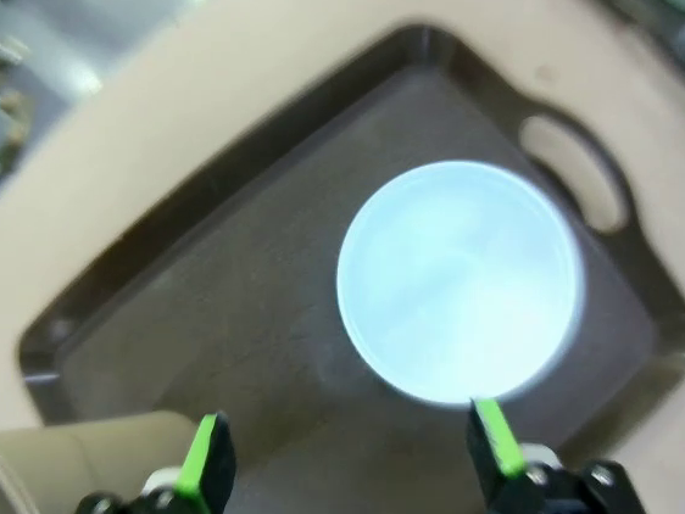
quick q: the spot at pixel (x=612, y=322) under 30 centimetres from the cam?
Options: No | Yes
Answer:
Yes
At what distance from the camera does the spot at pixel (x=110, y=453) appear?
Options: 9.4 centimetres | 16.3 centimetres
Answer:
16.3 centimetres
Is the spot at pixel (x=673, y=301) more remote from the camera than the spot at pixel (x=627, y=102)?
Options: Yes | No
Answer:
No
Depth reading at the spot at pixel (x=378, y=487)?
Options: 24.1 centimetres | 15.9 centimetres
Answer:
24.1 centimetres
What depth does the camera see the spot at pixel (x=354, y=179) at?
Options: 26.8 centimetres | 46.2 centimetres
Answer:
26.8 centimetres
